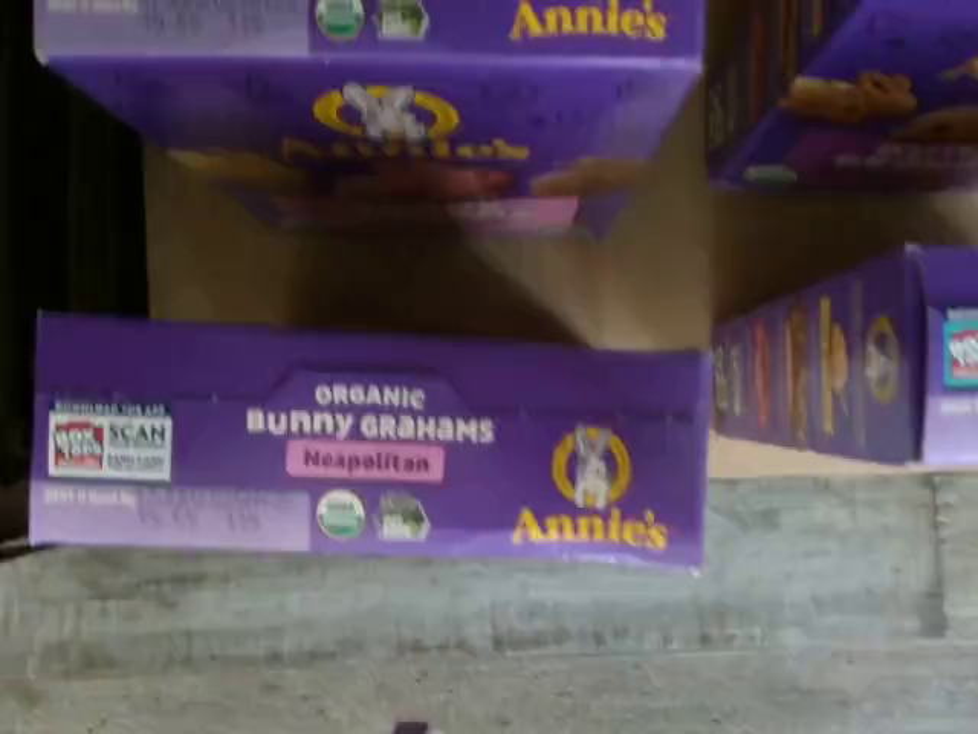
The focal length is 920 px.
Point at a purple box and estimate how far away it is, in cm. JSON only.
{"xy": [185, 435], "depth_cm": 18.5}
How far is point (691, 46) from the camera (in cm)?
18.8
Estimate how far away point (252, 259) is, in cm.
38.7
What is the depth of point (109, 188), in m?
0.348
